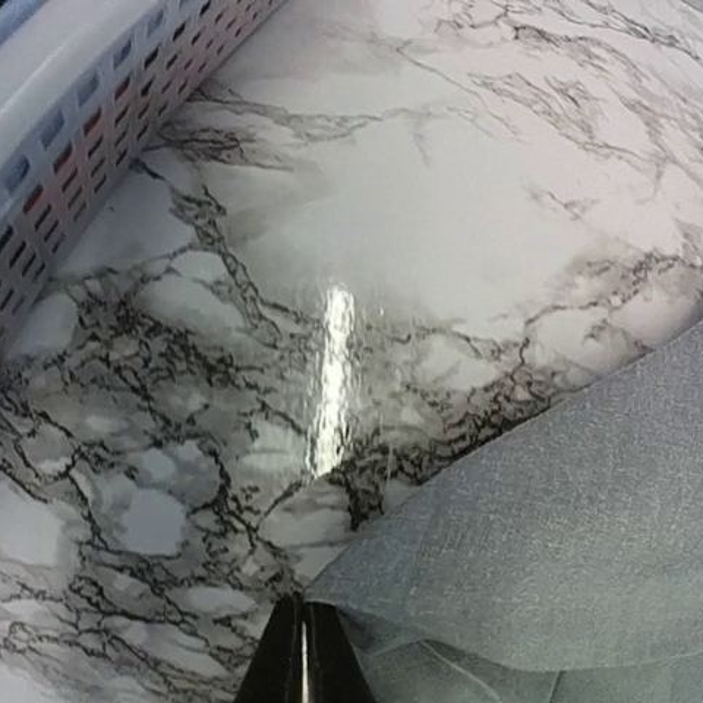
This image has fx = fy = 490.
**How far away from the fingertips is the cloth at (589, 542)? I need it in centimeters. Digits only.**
10.4

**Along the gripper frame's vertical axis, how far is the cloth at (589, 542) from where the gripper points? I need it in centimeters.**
2.4 down

